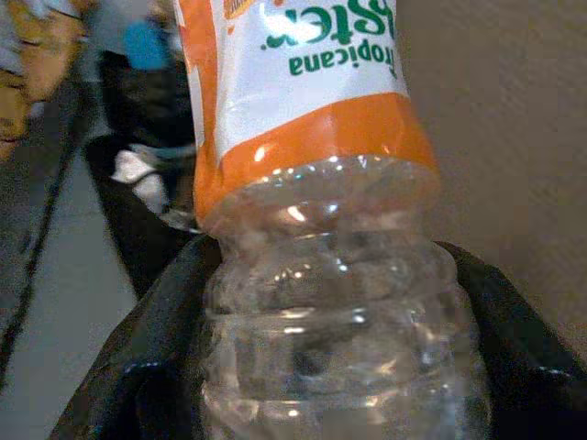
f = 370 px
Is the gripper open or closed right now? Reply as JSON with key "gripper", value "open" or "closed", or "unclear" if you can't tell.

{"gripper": "closed"}

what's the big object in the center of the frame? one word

bottle

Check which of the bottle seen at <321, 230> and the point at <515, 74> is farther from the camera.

point at <515, 74>

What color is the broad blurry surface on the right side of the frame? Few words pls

plain brown

